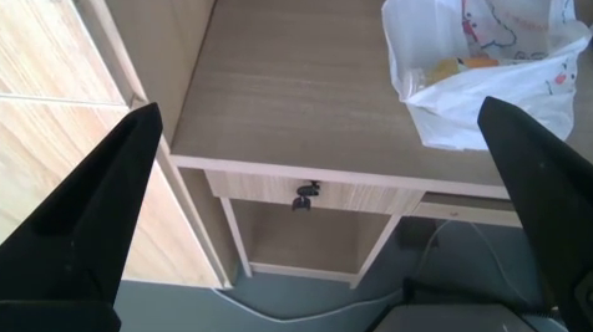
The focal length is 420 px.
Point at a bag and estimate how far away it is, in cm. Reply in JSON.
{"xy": [481, 5], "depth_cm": 60.1}
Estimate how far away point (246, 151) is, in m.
0.484
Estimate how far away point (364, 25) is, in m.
0.600
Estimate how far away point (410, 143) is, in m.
0.488
